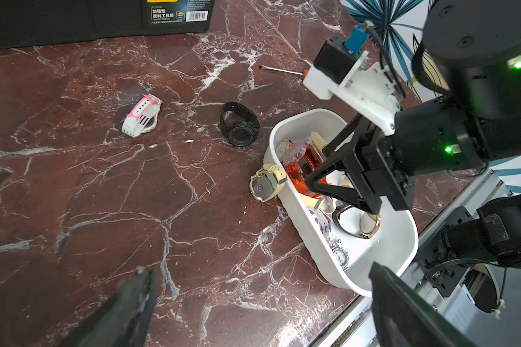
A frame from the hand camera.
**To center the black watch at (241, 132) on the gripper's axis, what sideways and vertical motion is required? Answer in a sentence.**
Shift 33 millimetres left and 59 millimetres down.

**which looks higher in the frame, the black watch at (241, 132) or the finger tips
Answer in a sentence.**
The black watch at (241, 132) is higher in the frame.

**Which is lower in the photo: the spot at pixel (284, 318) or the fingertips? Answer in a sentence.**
The spot at pixel (284, 318) is lower in the photo.

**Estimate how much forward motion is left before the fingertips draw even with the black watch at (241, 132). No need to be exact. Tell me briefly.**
Approximately 265 millimetres.

